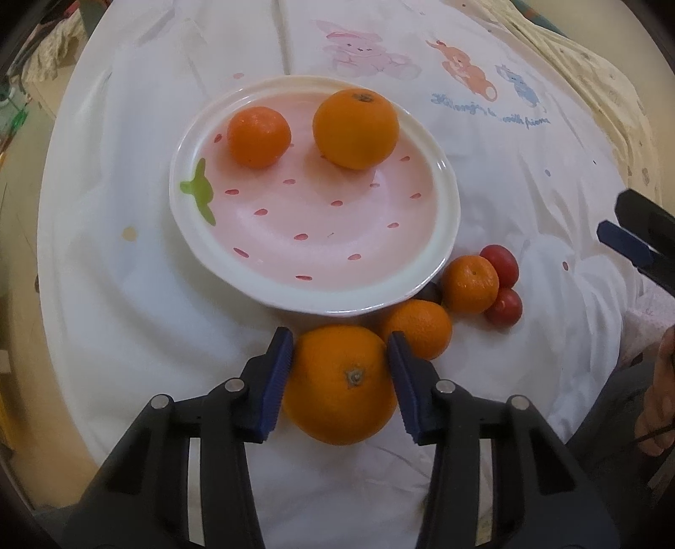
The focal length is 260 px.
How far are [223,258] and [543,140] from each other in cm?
43.1

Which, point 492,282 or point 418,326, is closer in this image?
point 418,326

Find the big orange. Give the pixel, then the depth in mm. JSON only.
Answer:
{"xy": [341, 386], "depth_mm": 98}

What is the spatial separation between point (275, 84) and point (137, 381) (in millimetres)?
231

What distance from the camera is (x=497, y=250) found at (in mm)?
177

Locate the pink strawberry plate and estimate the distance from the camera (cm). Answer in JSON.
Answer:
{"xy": [438, 262], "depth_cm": 15.1}

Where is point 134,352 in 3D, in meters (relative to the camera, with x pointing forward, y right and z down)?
(0.104, -0.112, 0.044)

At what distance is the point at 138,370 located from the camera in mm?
103

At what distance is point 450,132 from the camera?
217 millimetres

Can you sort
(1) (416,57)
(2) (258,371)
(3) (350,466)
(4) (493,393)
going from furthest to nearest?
1. (1) (416,57)
2. (4) (493,393)
3. (3) (350,466)
4. (2) (258,371)

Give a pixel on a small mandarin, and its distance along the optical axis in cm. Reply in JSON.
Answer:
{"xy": [259, 136], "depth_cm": 14.2}

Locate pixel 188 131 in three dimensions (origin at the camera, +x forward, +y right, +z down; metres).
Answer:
(0.137, -0.103, -0.095)

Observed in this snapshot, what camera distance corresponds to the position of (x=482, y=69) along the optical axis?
284mm

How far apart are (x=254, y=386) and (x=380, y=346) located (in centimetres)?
6.0

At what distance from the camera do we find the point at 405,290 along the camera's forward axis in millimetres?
141

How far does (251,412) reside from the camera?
0.067 meters

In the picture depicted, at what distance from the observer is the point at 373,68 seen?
0.221 m

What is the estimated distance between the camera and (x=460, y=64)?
0.886 feet

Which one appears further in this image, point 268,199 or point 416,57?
point 416,57
